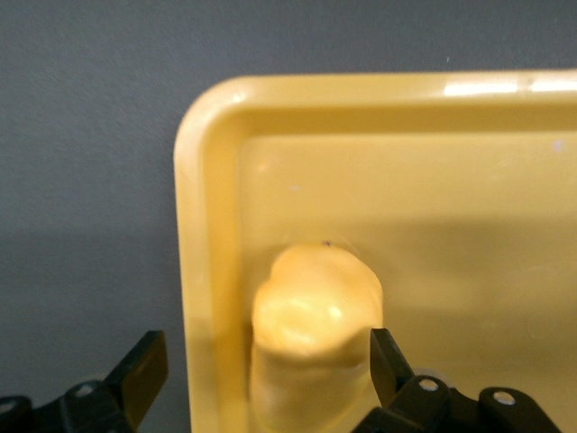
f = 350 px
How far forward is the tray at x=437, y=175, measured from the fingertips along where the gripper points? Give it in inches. 1.2
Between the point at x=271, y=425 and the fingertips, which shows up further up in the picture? the fingertips
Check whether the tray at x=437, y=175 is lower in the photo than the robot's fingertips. no
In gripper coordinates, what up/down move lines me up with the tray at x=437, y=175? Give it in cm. 8.4 up
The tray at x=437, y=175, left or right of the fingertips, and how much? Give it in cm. 8.9 right
